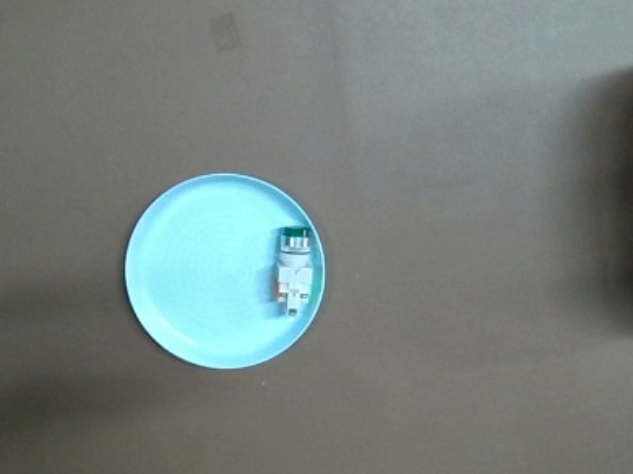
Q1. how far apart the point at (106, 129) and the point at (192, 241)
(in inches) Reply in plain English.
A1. The Euclidean distance from the point at (106, 129) to the point at (192, 241) measures 5.0 inches.

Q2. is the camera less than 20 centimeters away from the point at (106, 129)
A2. Nope.

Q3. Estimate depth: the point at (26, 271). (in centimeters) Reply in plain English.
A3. The camera is separated from the point at (26, 271) by 57.3 centimeters.

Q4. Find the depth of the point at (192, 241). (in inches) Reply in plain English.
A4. The depth of the point at (192, 241) is 23.0 inches.

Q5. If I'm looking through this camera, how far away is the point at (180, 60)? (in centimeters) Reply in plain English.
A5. The camera is separated from the point at (180, 60) by 55.9 centimeters.

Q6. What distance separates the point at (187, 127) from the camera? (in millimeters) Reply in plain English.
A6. The estimated depth of the point at (187, 127) from the camera is 569 millimeters.

